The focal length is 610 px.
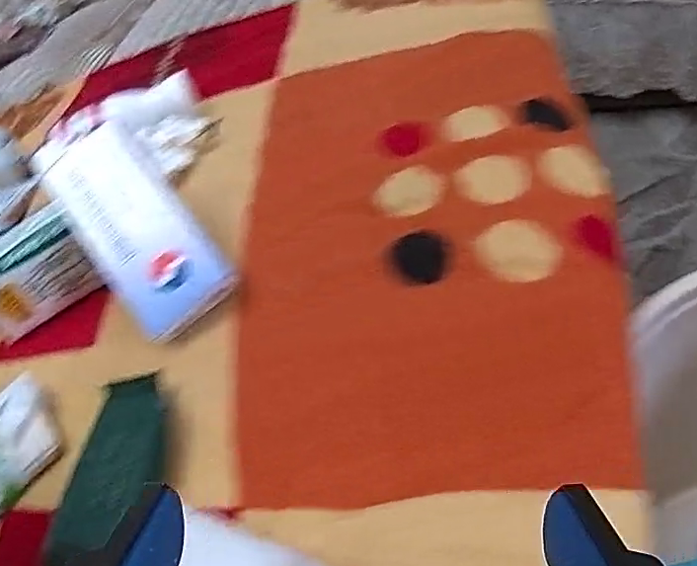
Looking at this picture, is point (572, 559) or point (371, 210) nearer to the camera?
point (572, 559)

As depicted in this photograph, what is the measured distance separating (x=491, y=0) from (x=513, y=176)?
235 mm

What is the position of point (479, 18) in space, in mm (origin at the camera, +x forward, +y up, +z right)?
(415, 198, 95)

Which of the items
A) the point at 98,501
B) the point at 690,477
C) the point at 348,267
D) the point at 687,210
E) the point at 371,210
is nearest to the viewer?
the point at 98,501

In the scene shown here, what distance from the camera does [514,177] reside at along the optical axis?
0.910ft

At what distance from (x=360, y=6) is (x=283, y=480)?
1.416ft

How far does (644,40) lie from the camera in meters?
0.917

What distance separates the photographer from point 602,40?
3.079 feet

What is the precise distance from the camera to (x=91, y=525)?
0.194 meters

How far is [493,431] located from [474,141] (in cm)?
16.7

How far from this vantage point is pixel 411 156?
1.029 feet

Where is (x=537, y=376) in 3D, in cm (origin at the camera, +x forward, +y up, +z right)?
(20.2, -3.2, 6.6)

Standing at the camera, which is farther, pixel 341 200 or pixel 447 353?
pixel 341 200

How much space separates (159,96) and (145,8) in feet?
4.035

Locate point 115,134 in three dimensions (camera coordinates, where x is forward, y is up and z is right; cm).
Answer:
(28.2, 7.5, -11.5)

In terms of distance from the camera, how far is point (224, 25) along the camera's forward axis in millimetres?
584

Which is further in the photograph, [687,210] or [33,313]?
[687,210]

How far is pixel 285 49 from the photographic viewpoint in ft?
1.561

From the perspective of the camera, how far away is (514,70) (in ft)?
1.135

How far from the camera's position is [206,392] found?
9.64 inches

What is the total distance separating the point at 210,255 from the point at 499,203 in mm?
131

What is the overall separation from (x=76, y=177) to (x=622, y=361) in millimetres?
257

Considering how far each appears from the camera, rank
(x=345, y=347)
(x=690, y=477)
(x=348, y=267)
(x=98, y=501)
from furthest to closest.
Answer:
(x=690, y=477)
(x=348, y=267)
(x=345, y=347)
(x=98, y=501)
